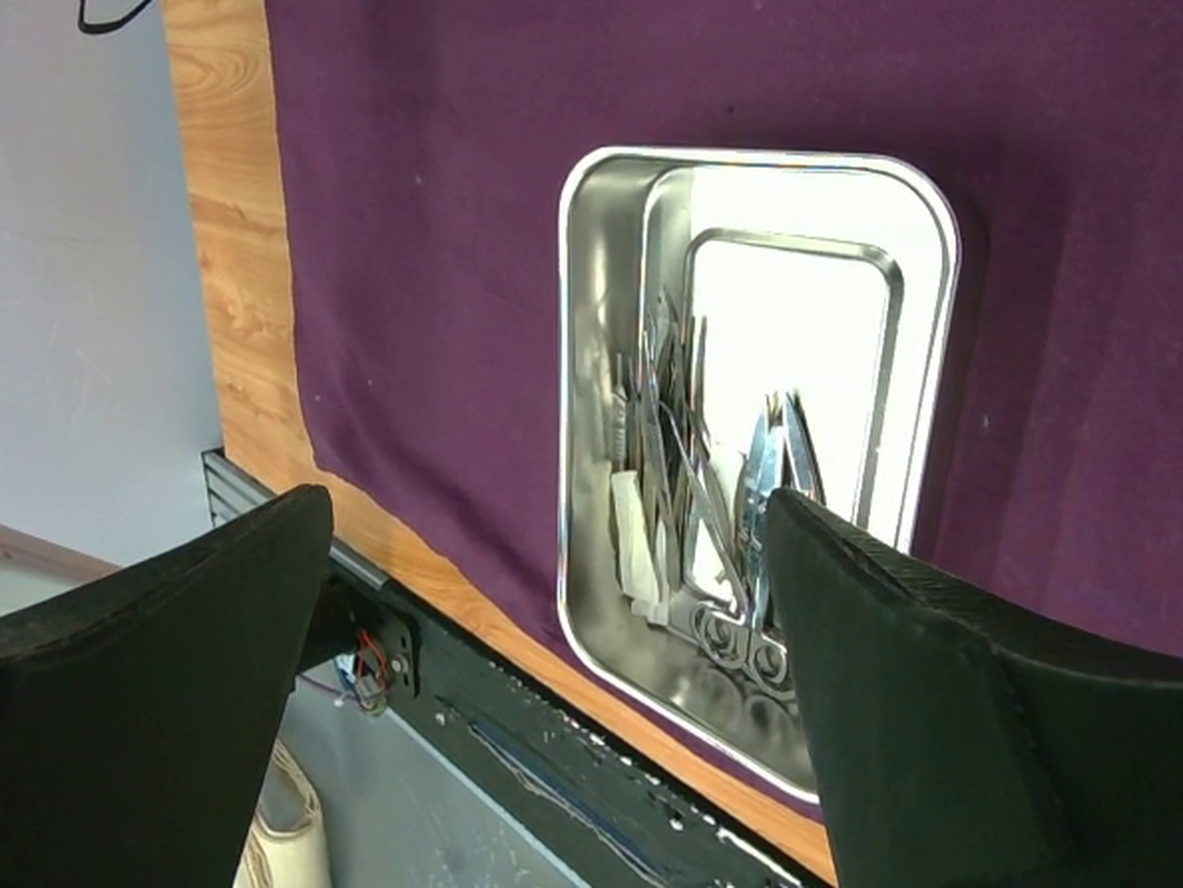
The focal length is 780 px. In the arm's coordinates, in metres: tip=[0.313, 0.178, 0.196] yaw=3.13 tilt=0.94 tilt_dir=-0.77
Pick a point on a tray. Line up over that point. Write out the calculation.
Tray: at (815, 261)
Going straight down, the gripper lands at: (917, 362)
Offset right in the picture ≈ -0.041 m
Offset up in the picture ≈ 0.033 m
Picture right, in the arm's axes = (cos(yaw), sin(yaw)) = (cos(3.13), sin(3.13)) = (-1.000, 0.012)
Picture up, in the arm's axes = (-sin(yaw), cos(yaw)) = (-0.012, -1.000)
Move = offset right × picture right + offset up × picture up = -0.041 × (-1.000, 0.012) + 0.033 × (-0.012, -1.000) = (0.041, -0.033) m
Target = tip + move = (0.313, 0.178) + (0.041, -0.033) = (0.354, 0.145) m
Length of the move = √(0.041² + (-0.033)²) = 0.053 m
Lined up before moving (within 0.02 m)? 0.053 ≥ 0.02, so no
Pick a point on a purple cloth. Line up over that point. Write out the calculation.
Purple cloth: at (1036, 66)
Going straight down, the gripper lands at: (917, 362)
Offset right in the picture ≈ 0.025 m
Offset up in the picture ≈ 0.094 m
Picture right, in the arm's axes = (cos(yaw), sin(yaw)) = (cos(3.13), sin(3.13)) = (-1.000, 0.012)
Picture up, in the arm's axes = (-sin(yaw), cos(yaw)) = (-0.012, -1.000)
Move = offset right × picture right + offset up × picture up = 0.025 × (-1.000, 0.012) + 0.094 × (-0.012, -1.000) = (-0.026, -0.094) m
Target = tip + move = (0.313, 0.178) + (-0.026, -0.094) = (0.287, 0.084) m
Length of the move = √((-0.026)² + (-0.094)²) = 0.098 m
Lined up before moving (within 0.02 m)? 0.098 ≥ 0.02, so no
